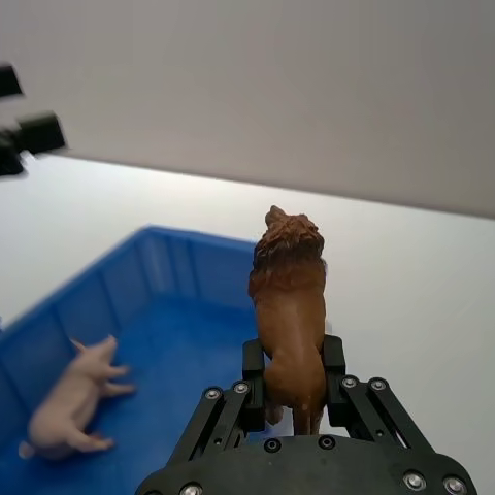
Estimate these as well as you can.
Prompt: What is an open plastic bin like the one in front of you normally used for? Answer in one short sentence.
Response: It is normally used for storing or carrying things.

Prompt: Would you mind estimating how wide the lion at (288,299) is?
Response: 2.8 centimeters

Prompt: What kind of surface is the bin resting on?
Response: A plain white surface

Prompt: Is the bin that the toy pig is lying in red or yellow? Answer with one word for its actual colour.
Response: Blue

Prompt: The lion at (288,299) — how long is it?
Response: 7.6 centimeters

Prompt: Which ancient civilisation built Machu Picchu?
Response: The Inca

